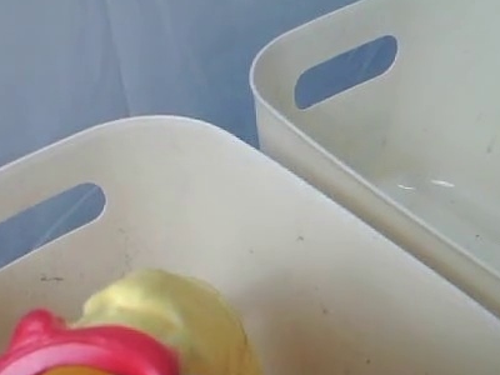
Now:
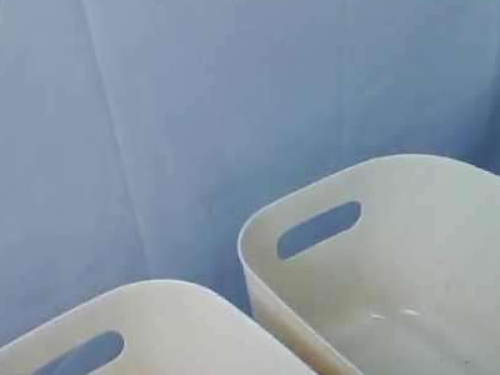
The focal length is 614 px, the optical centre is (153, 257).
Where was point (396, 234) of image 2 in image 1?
[438, 82]
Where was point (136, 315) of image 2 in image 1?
[120, 162]
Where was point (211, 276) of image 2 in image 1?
hidden
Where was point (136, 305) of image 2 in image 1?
[120, 149]
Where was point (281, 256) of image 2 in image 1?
[298, 104]
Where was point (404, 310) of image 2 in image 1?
[435, 180]
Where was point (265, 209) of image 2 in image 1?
[285, 36]
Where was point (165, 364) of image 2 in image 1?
[155, 227]
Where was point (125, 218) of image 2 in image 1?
[109, 68]
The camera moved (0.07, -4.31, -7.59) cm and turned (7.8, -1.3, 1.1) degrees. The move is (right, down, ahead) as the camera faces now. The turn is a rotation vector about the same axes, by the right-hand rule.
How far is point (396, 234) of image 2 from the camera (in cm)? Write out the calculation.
Same point in image 1: (438, 82)
Lens distortion: small
Corrected for the turn = (438, 82) rotated by (-7.8, 1.3, -1.1) degrees = (444, 163)
Shift in y = 163 - 234 = -71 px
Pixels from centre = 163 - 257 = -94 px
Depth = (focal length · move down - pixels from centre · move ahead) / shift = (614 · (-4.31) - (-94) · (-7.59)) / (-71) = (-2646.34 - 713.46) / (-71) = -3359.8 / (-71) = 47.3 cm
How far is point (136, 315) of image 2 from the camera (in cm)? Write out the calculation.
Same point in image 1: (120, 162)
Lens distortion: small
Corrected for the turn = (120, 162) rotated by (-7.8, 1.3, -1.1) degrees = (133, 247)
Shift in y = 247 - 315 = -68 px
Pixels from centre = 247 - 257 = -10 px
Depth = (focal length · move down - pixels from centre · move ahead) / shift = (614 · (-4.31) - (-10) · (-7.59)) / (-68) = (-2646.34 - 75.9) / (-68) = -2722.24 / (-68) = 40.0 cm
